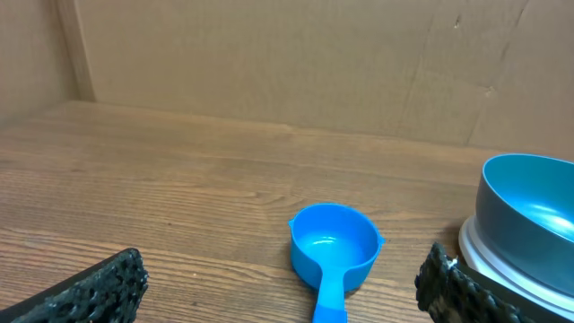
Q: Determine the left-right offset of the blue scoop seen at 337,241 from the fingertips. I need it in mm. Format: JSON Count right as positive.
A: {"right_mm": 55}
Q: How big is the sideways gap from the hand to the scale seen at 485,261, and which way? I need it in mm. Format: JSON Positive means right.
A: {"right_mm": 200}
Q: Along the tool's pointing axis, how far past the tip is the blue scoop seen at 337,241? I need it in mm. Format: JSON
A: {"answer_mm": 180}
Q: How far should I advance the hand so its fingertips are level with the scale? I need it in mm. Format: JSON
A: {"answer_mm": 148}
